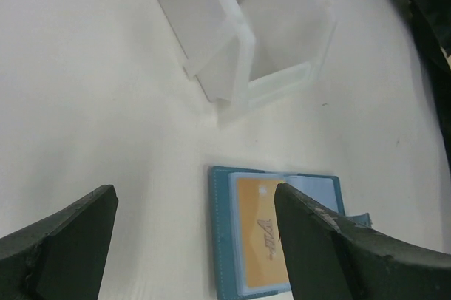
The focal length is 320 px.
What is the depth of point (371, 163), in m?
0.378
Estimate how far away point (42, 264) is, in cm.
7.8
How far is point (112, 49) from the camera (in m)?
0.250
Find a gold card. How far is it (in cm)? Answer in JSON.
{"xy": [262, 253], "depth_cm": 25.4}
